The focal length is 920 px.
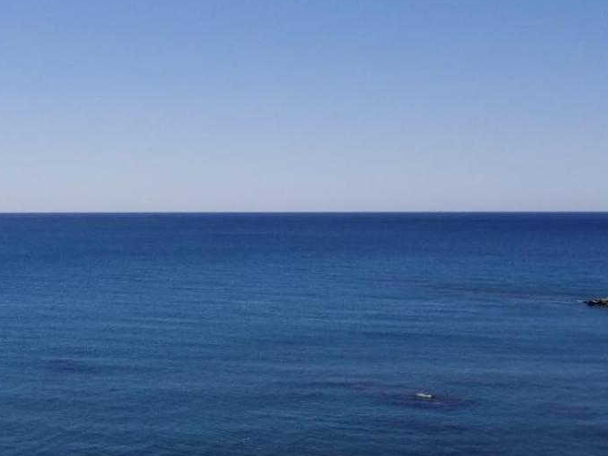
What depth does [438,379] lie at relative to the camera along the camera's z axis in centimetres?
6766

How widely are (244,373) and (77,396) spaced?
13.3 metres

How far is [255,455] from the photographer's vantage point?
46.9 m

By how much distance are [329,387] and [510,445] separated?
16.4 m

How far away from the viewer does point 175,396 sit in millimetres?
59517

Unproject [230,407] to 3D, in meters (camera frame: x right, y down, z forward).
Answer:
(-4.59, 11.11, 56.91)

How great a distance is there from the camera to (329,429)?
52.5 metres

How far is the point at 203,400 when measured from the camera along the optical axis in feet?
192

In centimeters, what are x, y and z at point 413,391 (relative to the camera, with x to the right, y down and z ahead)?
(723, 1102, 6302)

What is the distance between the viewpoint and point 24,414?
54.0 m

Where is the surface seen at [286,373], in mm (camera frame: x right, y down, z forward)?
(-1384, 10778, 68205)

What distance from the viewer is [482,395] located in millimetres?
62725

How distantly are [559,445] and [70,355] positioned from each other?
131 feet

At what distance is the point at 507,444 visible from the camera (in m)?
50.7

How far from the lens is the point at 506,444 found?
50483 mm

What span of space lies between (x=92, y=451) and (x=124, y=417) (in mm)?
6921
